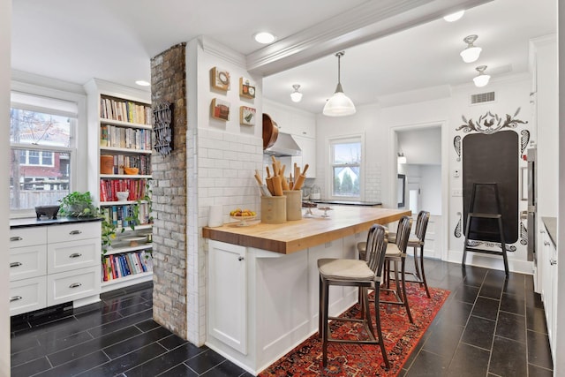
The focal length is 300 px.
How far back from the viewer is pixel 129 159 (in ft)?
13.1

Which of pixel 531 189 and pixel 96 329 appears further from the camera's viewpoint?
pixel 531 189

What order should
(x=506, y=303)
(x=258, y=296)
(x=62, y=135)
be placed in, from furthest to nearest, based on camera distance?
1. (x=62, y=135)
2. (x=506, y=303)
3. (x=258, y=296)

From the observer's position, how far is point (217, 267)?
7.50 feet

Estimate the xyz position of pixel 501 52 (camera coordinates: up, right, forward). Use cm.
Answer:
(152, 246, 331)

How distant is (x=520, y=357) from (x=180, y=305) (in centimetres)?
261

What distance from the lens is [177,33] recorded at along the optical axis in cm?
237

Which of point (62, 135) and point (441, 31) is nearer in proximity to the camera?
point (441, 31)

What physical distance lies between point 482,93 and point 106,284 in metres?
5.65

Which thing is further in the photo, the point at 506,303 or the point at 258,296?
the point at 506,303

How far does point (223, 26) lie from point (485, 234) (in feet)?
14.3

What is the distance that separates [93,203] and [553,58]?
17.3 feet

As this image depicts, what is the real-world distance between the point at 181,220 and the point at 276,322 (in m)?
1.13

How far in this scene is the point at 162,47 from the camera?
8.61ft

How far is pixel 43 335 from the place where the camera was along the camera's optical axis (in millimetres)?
2527

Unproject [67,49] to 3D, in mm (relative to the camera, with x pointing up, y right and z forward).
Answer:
(1275, -1965, 2701)

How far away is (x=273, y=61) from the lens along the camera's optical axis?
2.59m

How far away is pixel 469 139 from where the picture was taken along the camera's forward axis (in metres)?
4.42

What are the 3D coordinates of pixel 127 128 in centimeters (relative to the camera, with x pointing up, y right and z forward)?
(80, -207, 395)

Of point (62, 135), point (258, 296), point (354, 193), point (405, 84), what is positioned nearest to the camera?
point (258, 296)

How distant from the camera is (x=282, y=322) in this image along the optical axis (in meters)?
2.18

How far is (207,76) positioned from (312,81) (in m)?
2.17

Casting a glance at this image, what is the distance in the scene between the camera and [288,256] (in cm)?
221
